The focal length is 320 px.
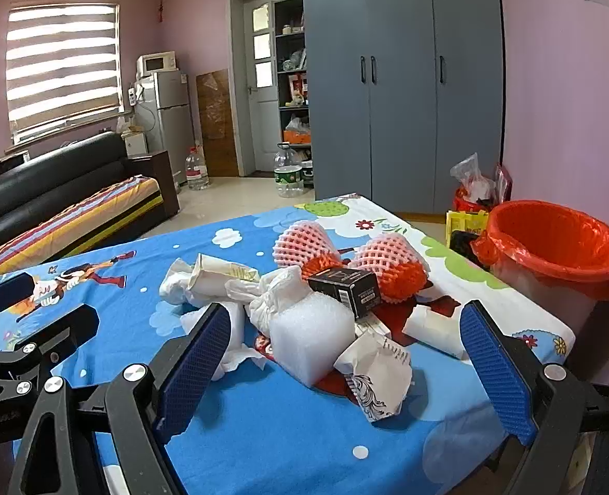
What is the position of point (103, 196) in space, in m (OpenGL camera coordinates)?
(-1.509, 0.339, -2.008)

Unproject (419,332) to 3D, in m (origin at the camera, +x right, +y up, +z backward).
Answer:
(0.116, -0.090, -0.308)

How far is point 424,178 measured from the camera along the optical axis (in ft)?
6.01

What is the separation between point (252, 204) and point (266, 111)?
1.30m

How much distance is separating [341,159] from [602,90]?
5.532ft

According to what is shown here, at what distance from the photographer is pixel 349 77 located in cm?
171.7

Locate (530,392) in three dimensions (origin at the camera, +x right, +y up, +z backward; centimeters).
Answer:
(5.8, -4.1, -6.3)

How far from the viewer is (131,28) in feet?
8.91

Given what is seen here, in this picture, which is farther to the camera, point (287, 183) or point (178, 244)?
point (287, 183)

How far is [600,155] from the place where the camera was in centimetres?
41.8

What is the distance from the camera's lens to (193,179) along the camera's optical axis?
320.1 cm

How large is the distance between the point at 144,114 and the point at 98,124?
22.31 inches

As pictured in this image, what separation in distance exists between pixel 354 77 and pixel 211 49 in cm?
220.5

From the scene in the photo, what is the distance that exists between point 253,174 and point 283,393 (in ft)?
11.37

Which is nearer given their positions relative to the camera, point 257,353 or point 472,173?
point 257,353

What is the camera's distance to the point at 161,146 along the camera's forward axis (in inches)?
123.60

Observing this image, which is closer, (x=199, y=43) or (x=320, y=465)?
(x=320, y=465)

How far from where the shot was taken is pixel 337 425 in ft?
0.81

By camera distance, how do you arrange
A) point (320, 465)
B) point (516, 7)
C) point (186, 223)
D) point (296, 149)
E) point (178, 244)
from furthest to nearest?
point (296, 149) → point (186, 223) → point (516, 7) → point (178, 244) → point (320, 465)

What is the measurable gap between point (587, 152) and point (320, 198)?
1.79 meters

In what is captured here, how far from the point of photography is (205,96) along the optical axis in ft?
10.61

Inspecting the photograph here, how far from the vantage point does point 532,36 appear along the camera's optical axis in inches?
29.97

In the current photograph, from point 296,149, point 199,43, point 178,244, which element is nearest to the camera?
point 178,244
